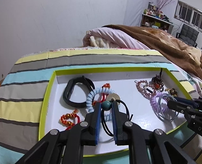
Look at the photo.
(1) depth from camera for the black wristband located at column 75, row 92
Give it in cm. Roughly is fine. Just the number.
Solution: 18
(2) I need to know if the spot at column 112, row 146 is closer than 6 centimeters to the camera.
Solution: No.
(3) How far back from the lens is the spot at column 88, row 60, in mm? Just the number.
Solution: 269
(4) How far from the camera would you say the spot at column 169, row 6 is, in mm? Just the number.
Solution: 1412
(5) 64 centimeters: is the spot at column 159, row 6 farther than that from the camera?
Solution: Yes.
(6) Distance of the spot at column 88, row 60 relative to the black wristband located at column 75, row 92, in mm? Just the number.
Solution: 119
